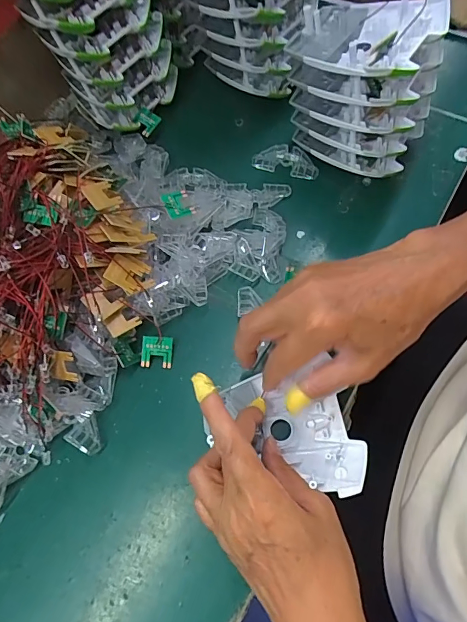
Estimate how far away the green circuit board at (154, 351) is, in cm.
35.2
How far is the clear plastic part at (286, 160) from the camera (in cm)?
42.7
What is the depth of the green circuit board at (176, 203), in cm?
37.1
